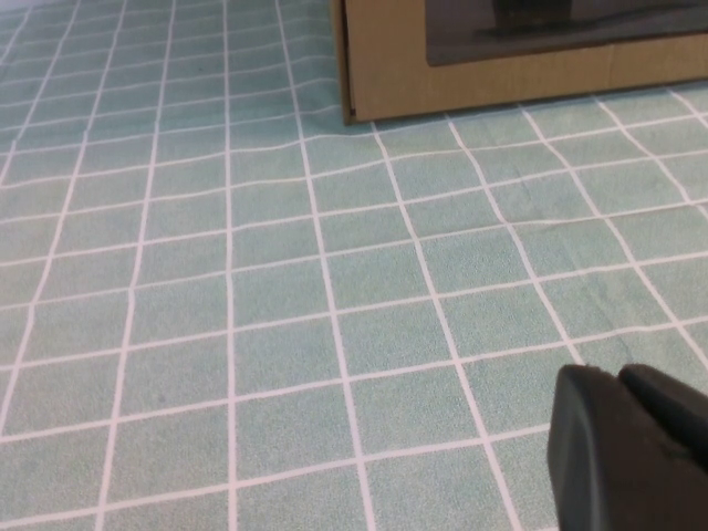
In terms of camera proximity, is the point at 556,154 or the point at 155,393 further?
the point at 556,154

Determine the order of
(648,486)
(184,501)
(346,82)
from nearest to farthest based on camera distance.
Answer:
(648,486)
(184,501)
(346,82)

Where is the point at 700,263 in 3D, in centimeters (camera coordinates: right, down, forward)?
(16.0, -0.5, 30.6)

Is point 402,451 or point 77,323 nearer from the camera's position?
point 402,451

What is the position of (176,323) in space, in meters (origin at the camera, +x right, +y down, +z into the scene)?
(-0.078, 0.022, 0.305)

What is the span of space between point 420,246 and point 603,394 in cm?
23.0

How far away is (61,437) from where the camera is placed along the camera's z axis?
0.866 feet

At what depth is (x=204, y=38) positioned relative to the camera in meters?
0.542

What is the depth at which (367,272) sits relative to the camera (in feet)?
1.049

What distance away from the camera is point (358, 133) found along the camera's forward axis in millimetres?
415

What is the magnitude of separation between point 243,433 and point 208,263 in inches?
4.14

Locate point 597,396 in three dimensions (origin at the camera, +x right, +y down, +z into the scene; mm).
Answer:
(38, 18, 102)

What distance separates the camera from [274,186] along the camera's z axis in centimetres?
38.0

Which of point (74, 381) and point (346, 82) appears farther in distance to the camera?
point (346, 82)

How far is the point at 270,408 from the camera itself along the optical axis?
0.266 m

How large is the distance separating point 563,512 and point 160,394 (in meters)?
0.201

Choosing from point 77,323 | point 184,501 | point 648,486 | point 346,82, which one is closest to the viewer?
point 648,486

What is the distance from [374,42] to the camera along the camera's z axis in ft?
1.254

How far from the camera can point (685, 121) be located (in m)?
0.394

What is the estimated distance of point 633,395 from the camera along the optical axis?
0.104 m

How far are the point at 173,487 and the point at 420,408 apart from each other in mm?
96

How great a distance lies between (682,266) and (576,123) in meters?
0.130

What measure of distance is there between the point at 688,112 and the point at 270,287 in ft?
0.895
